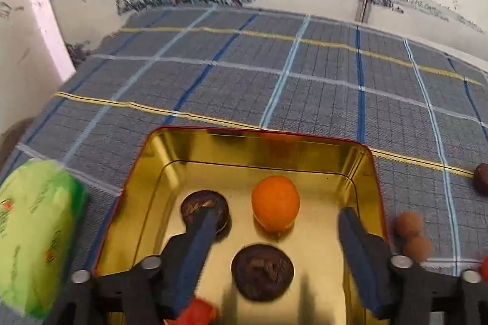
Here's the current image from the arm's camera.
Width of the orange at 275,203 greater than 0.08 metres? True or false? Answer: false
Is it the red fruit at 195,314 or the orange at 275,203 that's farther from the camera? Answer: orange
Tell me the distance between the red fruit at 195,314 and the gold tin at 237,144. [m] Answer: 0.131
